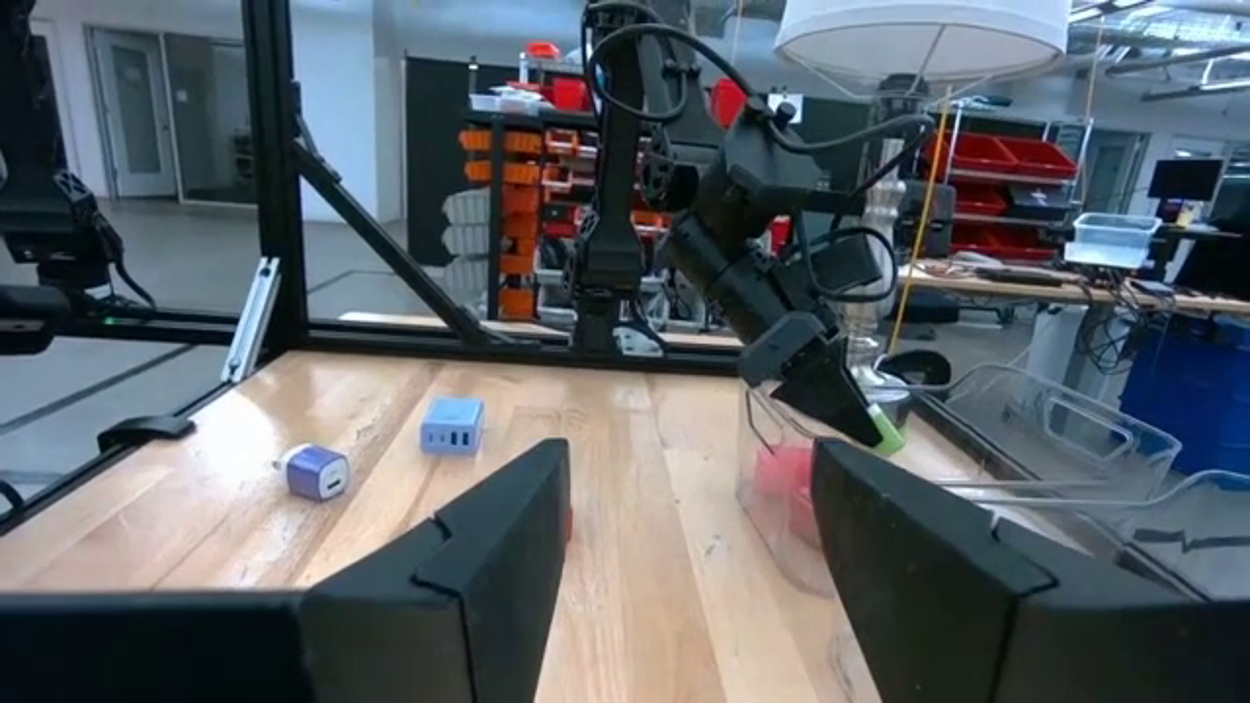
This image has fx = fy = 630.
- How wide does the light blue charger @ x=454, y=420 measure (centimetres)? Reply in plain English.
- About 4.7cm across.
